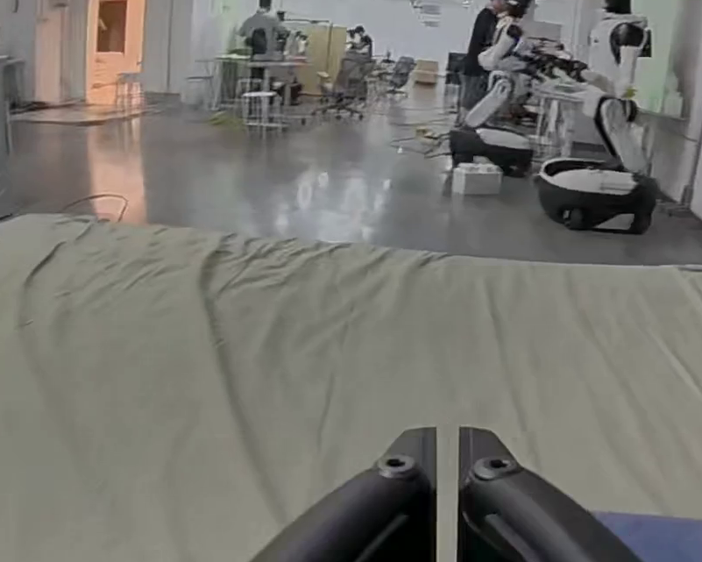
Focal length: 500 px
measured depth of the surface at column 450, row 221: 282.5 cm
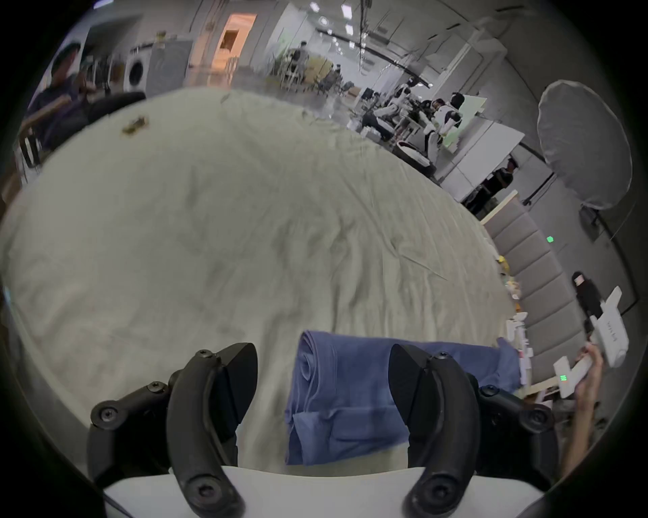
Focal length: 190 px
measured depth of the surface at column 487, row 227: 103.5 cm
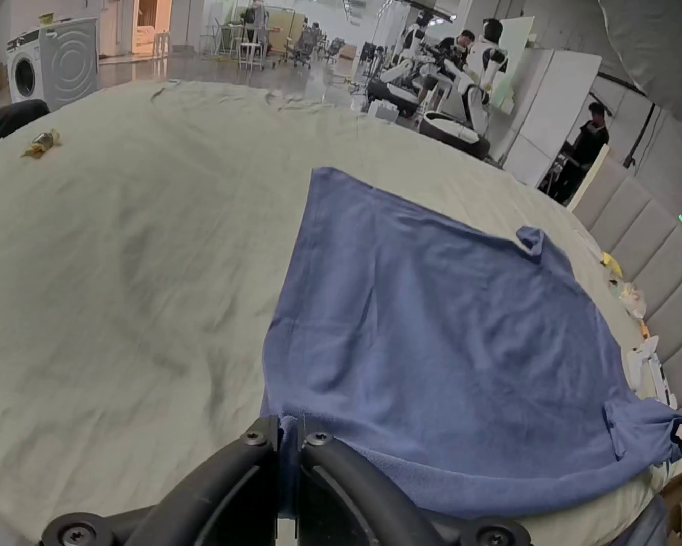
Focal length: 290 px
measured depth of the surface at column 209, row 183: 35.1 cm
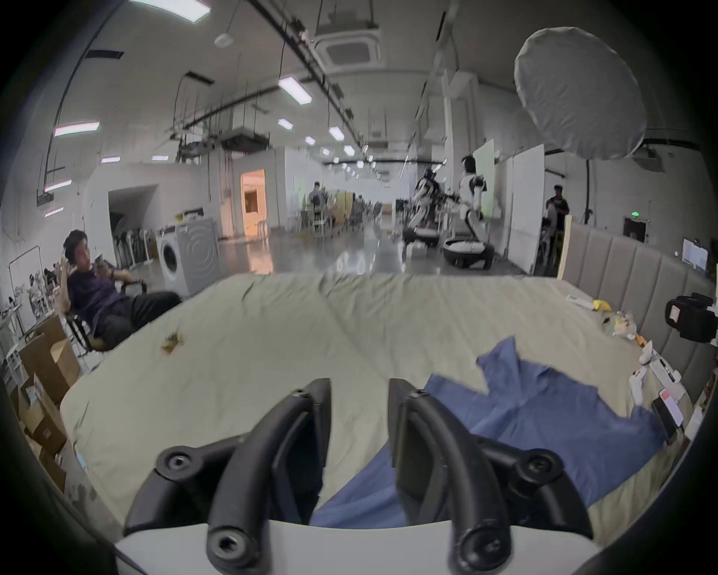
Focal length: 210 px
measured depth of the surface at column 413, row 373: 41.6 cm
